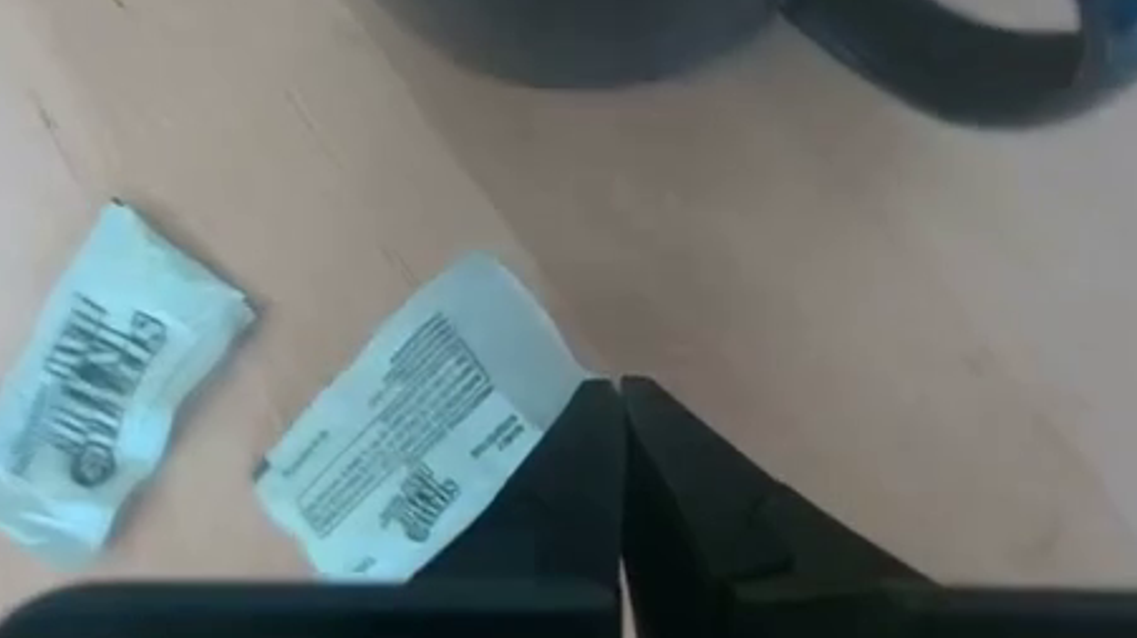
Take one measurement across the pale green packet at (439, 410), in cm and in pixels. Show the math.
Real size ≈ 5.8 cm
Opposite edges: (301, 549), (542, 308)
Size in pixels = √((542 − 301)² + (549 − 308)²) = 341 px
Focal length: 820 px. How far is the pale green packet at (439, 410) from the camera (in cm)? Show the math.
Depth = focal length × real size / size in pixels = 820 × 5.8 / 341 = 13.9 cm
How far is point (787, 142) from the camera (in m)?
0.12
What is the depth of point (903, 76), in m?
0.11
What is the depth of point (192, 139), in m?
0.15
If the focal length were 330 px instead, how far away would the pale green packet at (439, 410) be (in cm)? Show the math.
Depth = focal length × real size / size in pixels = 330 × 5.8 / 341 = 5.6 cm
